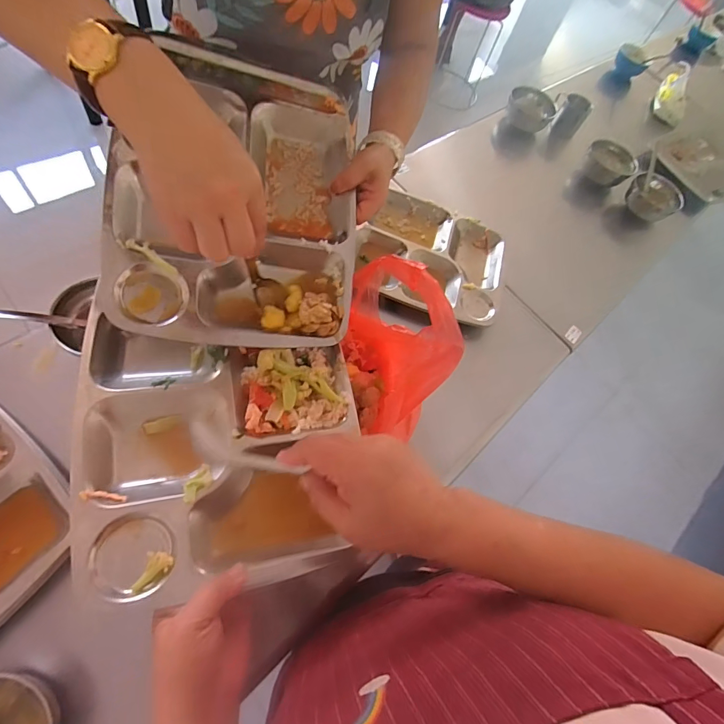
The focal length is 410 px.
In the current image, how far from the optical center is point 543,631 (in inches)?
8.54

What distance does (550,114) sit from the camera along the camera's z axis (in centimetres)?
107.4

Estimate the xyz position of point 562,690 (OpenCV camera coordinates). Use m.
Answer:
(0.088, 0.144, 0.181)

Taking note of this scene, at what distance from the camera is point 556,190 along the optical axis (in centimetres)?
115.8

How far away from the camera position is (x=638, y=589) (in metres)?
0.256

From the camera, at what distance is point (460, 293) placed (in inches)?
29.72

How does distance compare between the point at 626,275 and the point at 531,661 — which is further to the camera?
the point at 626,275

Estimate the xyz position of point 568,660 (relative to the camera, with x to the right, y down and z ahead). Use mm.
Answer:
(98, 142, 194)

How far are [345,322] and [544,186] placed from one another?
99.9cm

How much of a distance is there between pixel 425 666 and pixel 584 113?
1.318 metres

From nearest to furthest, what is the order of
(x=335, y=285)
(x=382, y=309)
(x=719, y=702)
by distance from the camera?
(x=719, y=702)
(x=335, y=285)
(x=382, y=309)

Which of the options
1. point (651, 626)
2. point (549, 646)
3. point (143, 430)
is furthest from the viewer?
point (143, 430)

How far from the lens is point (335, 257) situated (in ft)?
1.568

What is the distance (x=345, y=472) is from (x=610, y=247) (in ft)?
3.970

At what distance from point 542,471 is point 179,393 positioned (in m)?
2.023

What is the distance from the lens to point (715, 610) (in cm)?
24.6

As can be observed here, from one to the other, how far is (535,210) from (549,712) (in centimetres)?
127.3

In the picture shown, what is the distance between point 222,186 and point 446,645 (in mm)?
321

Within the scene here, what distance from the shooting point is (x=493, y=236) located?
0.840 m

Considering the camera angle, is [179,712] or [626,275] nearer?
[179,712]

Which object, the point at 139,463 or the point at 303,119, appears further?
the point at 303,119

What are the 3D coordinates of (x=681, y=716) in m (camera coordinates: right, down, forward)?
(0.128, 0.142, 0.164)

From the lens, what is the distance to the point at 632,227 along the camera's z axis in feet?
3.614
